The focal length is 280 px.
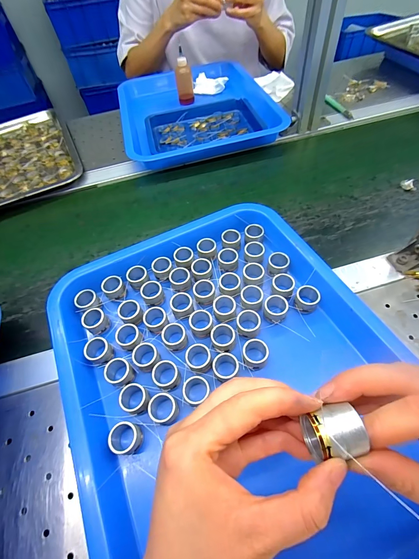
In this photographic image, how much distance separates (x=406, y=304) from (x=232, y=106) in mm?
500

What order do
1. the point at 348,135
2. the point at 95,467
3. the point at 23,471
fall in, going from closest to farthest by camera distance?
1. the point at 95,467
2. the point at 23,471
3. the point at 348,135

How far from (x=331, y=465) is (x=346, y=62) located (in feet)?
2.929

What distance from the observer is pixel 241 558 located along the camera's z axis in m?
0.117

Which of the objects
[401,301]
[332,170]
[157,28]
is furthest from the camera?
[157,28]

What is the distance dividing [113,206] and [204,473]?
16.70 inches

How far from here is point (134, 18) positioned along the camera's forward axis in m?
0.687

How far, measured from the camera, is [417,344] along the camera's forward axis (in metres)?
0.290

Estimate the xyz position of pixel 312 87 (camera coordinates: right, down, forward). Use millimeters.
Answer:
(173, -323, 468)

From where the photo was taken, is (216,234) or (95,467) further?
(216,234)

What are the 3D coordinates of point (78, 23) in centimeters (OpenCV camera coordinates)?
(-55.6, -108.5, 118.0)

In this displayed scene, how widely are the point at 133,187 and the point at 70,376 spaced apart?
0.339 meters

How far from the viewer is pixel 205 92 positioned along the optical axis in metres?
0.654

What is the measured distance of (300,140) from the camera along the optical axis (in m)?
0.543

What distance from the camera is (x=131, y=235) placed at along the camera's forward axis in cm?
42.0

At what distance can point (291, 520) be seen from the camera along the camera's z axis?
120 millimetres

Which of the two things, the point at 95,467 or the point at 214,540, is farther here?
the point at 95,467

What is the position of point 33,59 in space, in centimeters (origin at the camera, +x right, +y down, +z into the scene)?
(-92.6, -116.0, 146.9)

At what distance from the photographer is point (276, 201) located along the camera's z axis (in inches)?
17.10

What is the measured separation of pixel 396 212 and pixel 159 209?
355mm

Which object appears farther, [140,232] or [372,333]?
[140,232]

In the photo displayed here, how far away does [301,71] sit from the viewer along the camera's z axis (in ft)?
1.529

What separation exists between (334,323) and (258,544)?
22.4cm
